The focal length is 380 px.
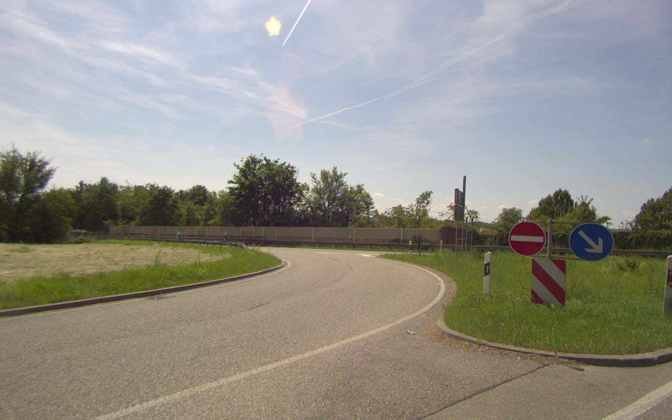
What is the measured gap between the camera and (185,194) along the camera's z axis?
75.9 m

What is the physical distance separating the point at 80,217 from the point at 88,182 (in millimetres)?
6691

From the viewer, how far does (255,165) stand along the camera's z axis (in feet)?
163

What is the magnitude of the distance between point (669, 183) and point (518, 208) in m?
17.2

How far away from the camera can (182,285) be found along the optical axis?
9258 mm

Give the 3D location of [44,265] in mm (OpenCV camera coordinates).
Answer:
(-9193, 1670, 11822)

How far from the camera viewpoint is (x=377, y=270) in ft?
45.7

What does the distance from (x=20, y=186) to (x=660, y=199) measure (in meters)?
63.3

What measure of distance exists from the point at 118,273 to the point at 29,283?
83.0 inches

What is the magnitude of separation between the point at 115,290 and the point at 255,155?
42.0 metres

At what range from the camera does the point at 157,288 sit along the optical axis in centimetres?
859

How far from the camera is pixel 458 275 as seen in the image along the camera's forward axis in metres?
11.9

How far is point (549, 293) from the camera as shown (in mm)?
6516

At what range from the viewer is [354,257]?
20.7m

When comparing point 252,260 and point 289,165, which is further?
point 289,165

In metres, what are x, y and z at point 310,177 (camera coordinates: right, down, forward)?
(-3.36, -4.02, 49.81)

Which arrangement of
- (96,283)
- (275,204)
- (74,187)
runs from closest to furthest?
(96,283) < (275,204) < (74,187)

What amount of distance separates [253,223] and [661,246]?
132 feet

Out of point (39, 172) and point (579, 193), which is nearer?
point (39, 172)

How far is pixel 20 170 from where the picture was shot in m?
31.5

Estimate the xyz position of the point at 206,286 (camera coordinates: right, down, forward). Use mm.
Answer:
(-3256, 1849, 9533)

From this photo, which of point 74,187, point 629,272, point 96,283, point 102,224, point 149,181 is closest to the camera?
point 96,283

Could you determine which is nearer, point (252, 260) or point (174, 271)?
point (174, 271)
